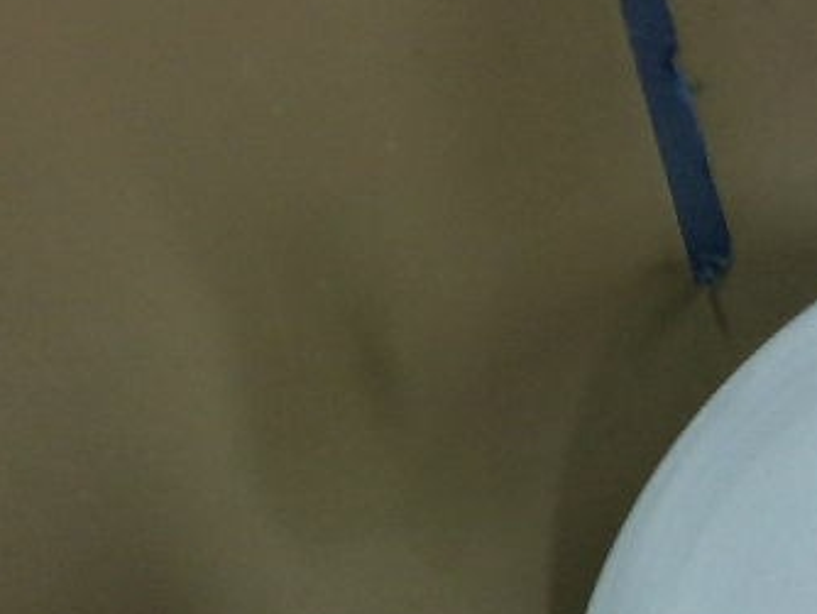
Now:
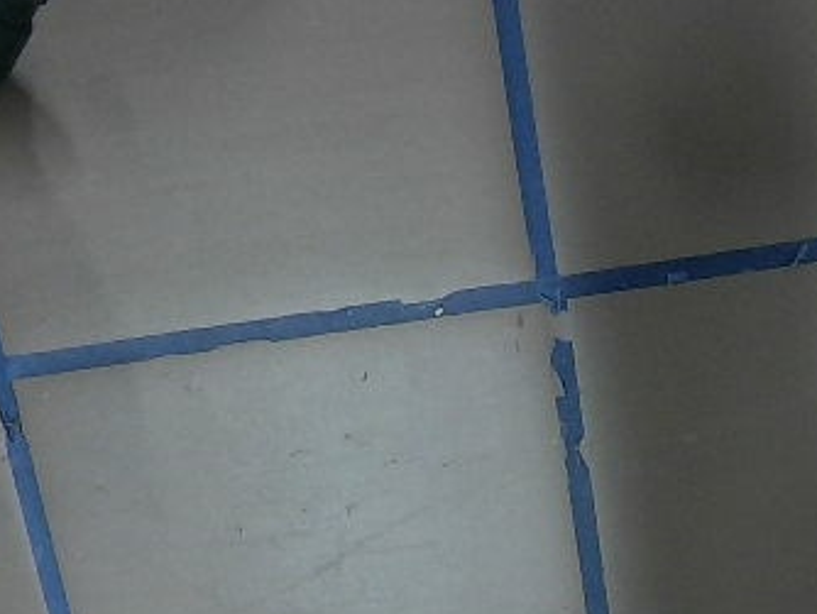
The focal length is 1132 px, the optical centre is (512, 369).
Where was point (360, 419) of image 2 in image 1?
out of view
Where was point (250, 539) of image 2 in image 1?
out of view
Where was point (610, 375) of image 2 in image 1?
out of view
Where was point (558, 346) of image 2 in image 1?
out of view
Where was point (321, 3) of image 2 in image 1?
out of view
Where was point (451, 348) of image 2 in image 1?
out of view
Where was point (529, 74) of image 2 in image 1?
out of view
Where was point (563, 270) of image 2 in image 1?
out of view
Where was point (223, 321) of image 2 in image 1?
out of view
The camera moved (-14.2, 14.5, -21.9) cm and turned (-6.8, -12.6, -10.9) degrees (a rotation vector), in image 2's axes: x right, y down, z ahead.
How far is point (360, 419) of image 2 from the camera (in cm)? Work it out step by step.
Match in image 1: out of view, so can't triangulate
Estimated depth ≈ 48.9 cm
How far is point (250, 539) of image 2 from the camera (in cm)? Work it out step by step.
Match in image 1: out of view, so can't triangulate
Estimated depth ≈ 50.2 cm
